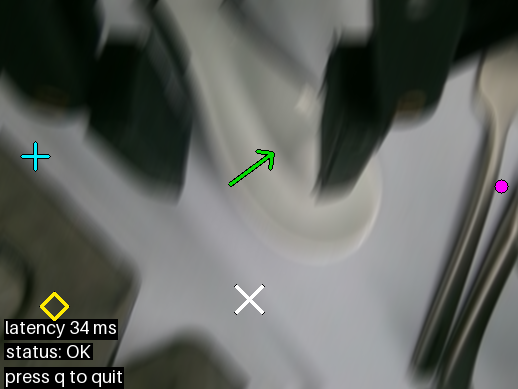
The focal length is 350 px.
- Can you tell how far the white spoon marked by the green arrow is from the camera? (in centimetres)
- 11.6 centimeters.
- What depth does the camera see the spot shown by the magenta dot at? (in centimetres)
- 12.7 centimeters.
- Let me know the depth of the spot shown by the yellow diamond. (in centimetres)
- 9.5 centimeters.
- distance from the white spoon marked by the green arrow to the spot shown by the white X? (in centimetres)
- 6.3 centimeters.
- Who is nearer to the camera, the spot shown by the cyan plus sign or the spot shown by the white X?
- The spot shown by the cyan plus sign.
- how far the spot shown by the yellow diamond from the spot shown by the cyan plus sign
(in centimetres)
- 4.7 centimeters.
